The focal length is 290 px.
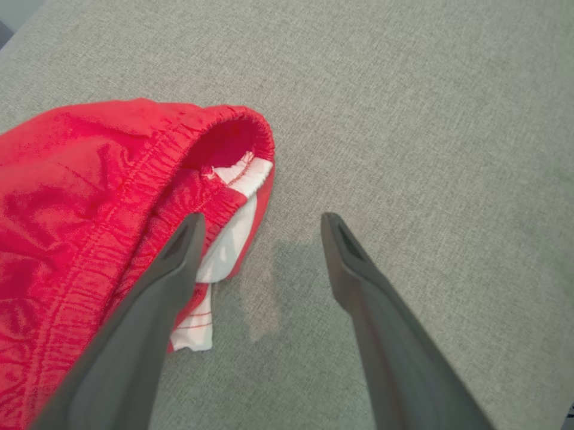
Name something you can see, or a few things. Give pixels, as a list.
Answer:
- red garment [20, 239]

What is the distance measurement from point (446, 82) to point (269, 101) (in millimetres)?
117

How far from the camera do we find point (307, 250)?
0.17 meters

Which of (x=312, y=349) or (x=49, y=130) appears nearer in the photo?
(x=49, y=130)

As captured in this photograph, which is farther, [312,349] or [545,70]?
[545,70]

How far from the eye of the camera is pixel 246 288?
0.16 meters

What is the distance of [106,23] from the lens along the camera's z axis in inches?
7.84

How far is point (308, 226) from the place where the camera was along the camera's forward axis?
17.0 centimetres

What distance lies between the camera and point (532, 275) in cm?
18.3

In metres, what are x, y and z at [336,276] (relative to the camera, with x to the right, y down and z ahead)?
(0.014, 0.018, 0.088)

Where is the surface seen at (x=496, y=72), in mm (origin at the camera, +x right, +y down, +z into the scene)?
(141, -96, 205)

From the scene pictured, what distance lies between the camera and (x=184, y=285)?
0.08m

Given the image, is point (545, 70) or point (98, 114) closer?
point (98, 114)

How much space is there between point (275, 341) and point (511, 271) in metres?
0.14

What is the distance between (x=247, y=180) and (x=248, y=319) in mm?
75

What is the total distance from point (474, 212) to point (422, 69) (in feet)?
0.32

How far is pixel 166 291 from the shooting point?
0.07 metres

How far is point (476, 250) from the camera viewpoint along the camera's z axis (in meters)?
0.18
